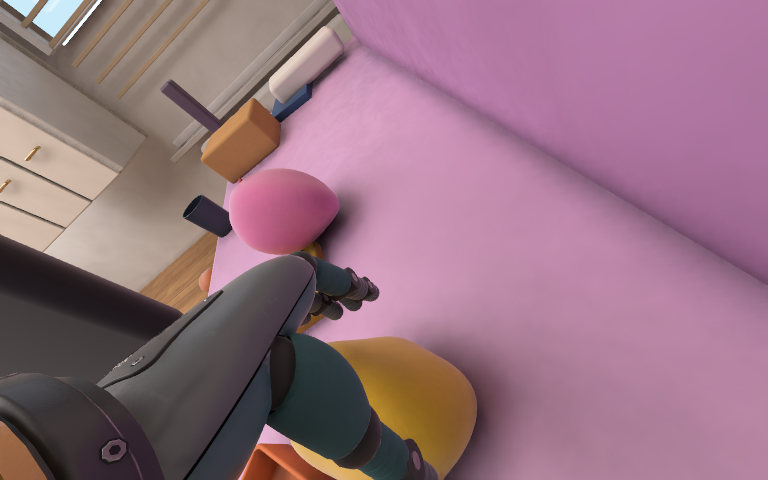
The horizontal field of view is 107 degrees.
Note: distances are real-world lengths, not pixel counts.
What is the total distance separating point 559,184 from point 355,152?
1.349ft

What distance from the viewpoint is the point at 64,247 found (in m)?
2.870

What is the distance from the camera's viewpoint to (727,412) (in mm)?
178

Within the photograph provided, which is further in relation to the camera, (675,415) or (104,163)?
(104,163)

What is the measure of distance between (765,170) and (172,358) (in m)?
0.276

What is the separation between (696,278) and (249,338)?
30.8 cm

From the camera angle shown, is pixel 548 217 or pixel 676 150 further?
pixel 548 217

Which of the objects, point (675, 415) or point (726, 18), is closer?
point (726, 18)

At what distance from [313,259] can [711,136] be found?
0.773ft

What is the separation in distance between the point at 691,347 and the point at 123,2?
3.161 metres

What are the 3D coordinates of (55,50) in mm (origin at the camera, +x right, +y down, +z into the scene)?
(-2211, -1275, 1924)

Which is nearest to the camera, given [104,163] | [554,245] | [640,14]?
[640,14]

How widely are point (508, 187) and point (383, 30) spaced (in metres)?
0.509

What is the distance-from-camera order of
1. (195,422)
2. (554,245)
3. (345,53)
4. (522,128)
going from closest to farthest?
(195,422) → (554,245) → (522,128) → (345,53)

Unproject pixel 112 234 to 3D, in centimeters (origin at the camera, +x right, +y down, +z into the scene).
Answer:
(-278.6, -5.6, 293.4)

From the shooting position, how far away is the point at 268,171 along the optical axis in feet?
1.452

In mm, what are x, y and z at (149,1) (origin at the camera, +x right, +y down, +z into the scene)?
(-1634, -1662, 1992)

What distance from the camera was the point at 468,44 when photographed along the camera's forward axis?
0.342 meters

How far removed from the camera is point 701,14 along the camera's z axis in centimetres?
13.3

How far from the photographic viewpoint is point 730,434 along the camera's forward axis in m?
0.174

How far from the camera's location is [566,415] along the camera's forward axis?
8.59 inches

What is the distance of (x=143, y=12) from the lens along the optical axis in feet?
6.616

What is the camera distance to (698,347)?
199 mm
